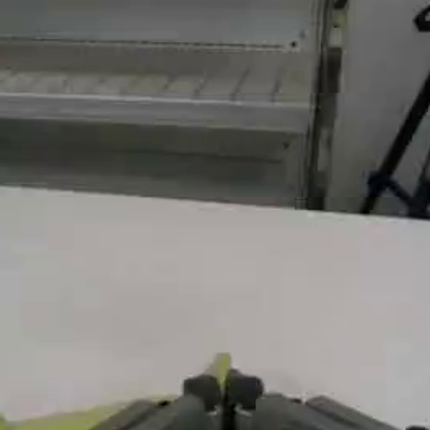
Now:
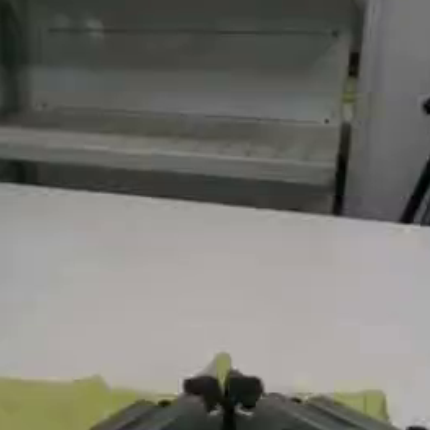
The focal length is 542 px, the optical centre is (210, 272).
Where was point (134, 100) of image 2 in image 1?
[49, 24]
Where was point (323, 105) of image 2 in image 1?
[289, 22]
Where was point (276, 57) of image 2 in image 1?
out of view
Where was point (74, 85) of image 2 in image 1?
out of view
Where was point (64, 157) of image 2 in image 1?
out of view
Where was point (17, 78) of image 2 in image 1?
out of view
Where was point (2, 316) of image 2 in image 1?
out of view
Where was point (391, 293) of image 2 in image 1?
out of view
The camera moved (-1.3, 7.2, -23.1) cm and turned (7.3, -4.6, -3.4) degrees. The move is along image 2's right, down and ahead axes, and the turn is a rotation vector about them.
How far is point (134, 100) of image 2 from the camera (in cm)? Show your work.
Same point in image 1: (49, 24)
Lens distortion: small
Without the rotation = (49, 24) rotated by (-7.3, 4.6, 3.4) degrees = (114, 100)
Shift in x = 114 - 134 = -20 px
Pixels from centre = 114 - 210 = -96 px
Depth = (focal length · move right - pixels from centre · move ahead) / shift = (542 · (-1.3) - (-96) · (-23.1)) / (-20) = (-704.6 - 2217.6) / (-20) = -2922.2 / (-20) = 146.1 cm
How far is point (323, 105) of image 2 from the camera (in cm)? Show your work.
Same point in image 1: (289, 22)
Lens distortion: small
Without the rotation = (289, 22) rotated by (-7.3, 4.6, 3.4) degrees = (341, 104)
Shift in x = 341 - 323 = 18 px
Pixels from centre = 341 - 210 = 131 px
Depth = (focal length · move right - pixels from centre · move ahead) / shift = (542 · (-1.3) - 131 · (-23.1)) / 18 = (-704.6 - (-3026.1)) / 18 = 2321.5 / 18 = 129.0 cm
